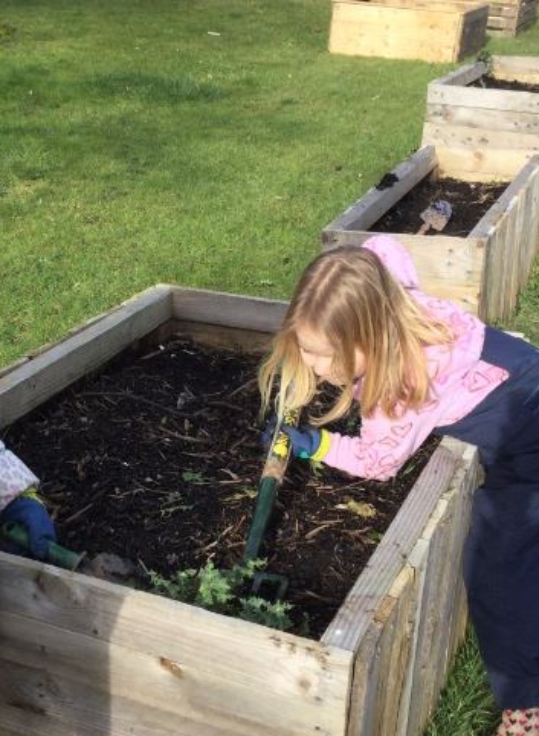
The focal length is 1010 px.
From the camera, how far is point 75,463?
3.17 m

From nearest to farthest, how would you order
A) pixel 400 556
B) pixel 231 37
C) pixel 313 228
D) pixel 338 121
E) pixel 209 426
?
1. pixel 400 556
2. pixel 209 426
3. pixel 313 228
4. pixel 338 121
5. pixel 231 37

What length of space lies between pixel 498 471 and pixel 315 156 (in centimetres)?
636

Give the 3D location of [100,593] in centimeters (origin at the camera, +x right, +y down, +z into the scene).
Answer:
(-34, 46, 204)

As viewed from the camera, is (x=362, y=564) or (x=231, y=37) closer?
(x=362, y=564)

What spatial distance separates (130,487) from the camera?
10.1ft

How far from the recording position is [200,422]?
11.5ft

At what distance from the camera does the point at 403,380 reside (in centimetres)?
240

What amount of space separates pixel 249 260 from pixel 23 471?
3.85 meters

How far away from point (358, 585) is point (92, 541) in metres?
0.94

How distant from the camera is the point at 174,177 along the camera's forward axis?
790cm

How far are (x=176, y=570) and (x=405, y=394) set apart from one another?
796 millimetres

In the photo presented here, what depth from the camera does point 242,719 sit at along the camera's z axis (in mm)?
1978

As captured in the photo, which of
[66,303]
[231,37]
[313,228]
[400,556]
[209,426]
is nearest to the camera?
[400,556]

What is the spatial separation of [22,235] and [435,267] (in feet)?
9.81

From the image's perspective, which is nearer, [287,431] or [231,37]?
[287,431]

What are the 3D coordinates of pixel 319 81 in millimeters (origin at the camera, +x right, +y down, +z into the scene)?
(588, -3335, 11916)

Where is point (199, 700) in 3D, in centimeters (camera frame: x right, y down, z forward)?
(-14, 66, 201)

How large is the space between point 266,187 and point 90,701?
19.6 feet

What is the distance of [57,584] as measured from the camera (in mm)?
2101

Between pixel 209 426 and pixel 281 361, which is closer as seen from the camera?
pixel 281 361

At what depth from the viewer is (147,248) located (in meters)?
6.35

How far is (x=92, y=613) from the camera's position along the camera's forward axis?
2.07 metres
